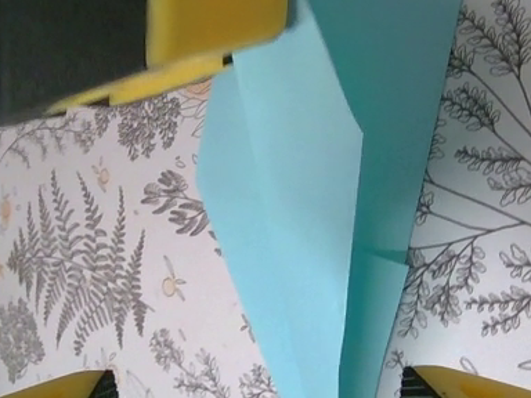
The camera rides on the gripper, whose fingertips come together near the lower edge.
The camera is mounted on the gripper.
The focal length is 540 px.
Check whether the paper at pixel <315, 235> sits less than 9cm away from the jaw tips. Answer yes or no.
yes
